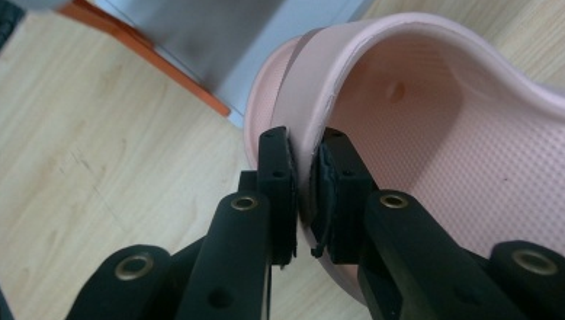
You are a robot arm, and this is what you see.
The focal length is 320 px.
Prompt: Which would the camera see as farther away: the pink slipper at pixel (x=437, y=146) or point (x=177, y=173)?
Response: point (x=177, y=173)

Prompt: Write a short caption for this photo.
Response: Black gripper grasping a pink item's edge

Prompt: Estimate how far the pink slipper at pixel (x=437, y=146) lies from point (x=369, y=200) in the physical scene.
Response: 11cm

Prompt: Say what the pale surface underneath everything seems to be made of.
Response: It seems to be made of wood or a wood-look laminate.

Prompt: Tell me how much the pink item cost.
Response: The photo gives no way to tell what the pink item cost.

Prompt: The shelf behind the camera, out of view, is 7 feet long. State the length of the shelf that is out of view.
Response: The shelf is 7 feet long.

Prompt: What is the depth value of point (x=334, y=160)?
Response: 9cm

